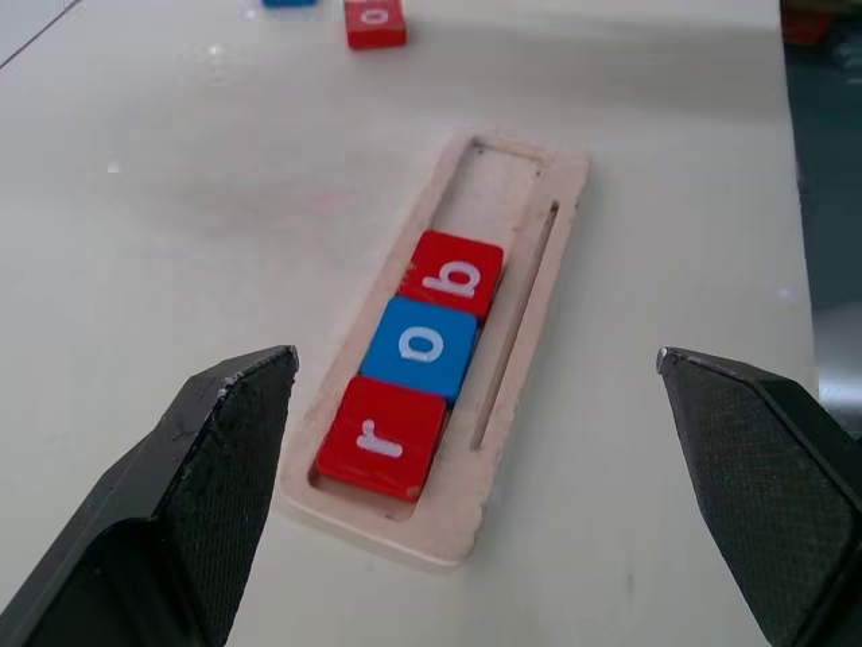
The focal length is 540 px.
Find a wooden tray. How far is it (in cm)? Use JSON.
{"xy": [499, 192], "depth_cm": 21.5}
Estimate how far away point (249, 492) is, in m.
0.079
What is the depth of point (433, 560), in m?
0.142
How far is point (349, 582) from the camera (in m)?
0.142
